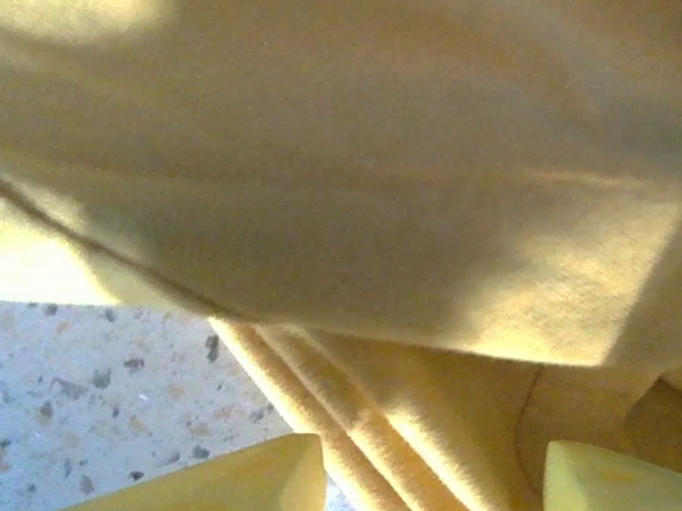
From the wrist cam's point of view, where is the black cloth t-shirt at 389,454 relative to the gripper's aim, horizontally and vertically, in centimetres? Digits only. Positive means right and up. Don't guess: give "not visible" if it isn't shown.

not visible

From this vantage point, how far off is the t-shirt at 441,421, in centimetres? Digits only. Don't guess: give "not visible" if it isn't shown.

9.5

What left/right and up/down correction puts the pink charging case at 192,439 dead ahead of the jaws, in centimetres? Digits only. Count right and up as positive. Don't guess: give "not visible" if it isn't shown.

not visible

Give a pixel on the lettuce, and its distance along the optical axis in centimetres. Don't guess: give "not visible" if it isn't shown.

not visible

